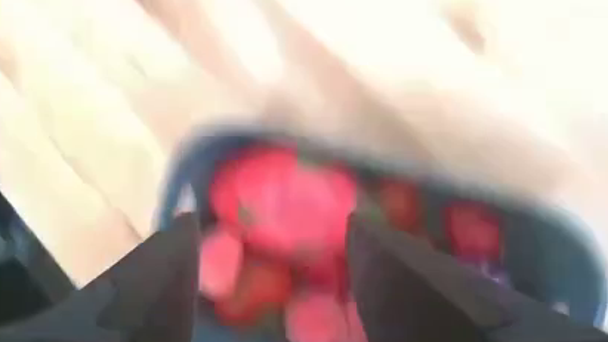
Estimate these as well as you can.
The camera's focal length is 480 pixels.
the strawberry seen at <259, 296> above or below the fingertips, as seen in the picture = below
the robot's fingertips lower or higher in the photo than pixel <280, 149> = lower
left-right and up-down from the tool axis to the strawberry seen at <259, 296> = right: 0.1cm; down: 8.3cm
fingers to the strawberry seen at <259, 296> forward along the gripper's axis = 8.1cm
